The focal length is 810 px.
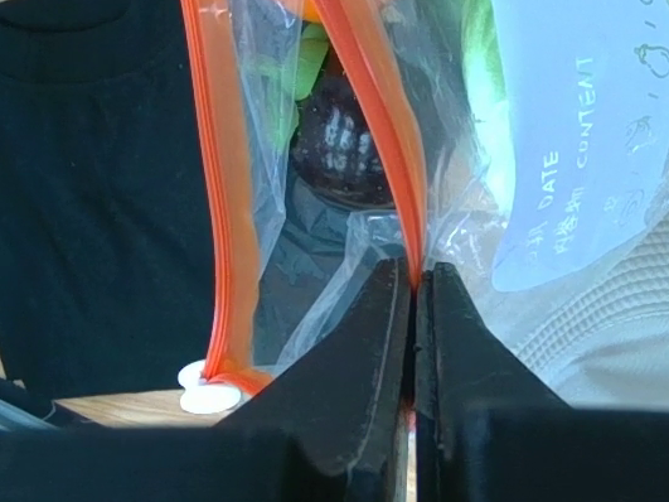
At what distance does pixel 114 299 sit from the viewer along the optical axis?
46.6cm

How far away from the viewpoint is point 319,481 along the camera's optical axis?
1.75 inches

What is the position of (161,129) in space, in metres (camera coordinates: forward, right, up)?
(0.411, -0.085, 0.061)

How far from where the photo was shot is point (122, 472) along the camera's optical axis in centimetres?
3.5

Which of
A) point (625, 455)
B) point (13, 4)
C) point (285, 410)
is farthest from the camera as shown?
point (13, 4)

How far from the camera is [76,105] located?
0.430 m

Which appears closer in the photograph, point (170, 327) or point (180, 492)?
point (180, 492)

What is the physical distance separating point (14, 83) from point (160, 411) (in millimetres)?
203

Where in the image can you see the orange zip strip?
(343, 15)

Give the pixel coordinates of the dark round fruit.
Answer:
[342, 143]

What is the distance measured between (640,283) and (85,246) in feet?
0.975

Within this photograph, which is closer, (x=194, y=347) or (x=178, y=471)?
(x=178, y=471)

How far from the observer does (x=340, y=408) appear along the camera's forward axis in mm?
83

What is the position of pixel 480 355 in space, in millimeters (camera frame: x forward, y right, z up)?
(98, 18, -12)

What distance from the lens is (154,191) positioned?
427 millimetres

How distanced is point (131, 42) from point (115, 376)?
0.649 feet

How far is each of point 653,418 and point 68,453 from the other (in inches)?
0.97

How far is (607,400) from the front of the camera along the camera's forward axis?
0.918ft

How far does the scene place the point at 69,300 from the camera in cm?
48.3
